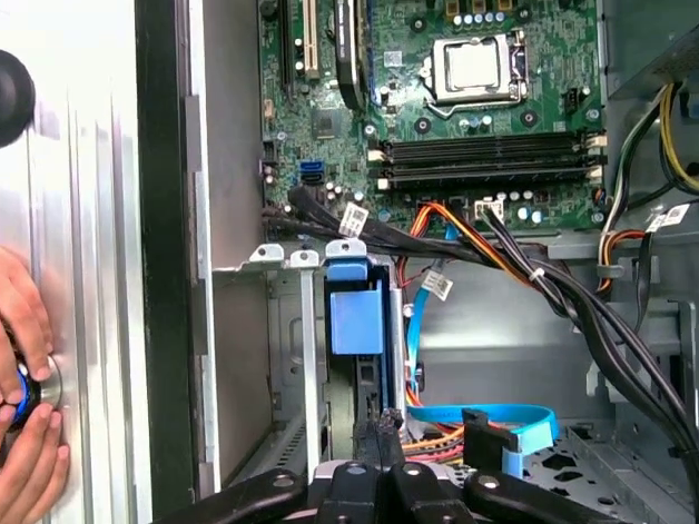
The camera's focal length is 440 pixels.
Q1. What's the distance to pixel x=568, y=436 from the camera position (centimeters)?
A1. 30.8 centimeters

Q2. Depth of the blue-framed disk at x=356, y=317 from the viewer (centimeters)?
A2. 18.5 centimeters

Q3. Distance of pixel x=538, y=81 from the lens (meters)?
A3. 0.314 meters

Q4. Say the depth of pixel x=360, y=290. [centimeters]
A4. 18.8 centimeters

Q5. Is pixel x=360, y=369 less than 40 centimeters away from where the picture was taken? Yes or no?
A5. yes

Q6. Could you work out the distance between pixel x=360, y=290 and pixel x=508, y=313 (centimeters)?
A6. 18.7 centimeters

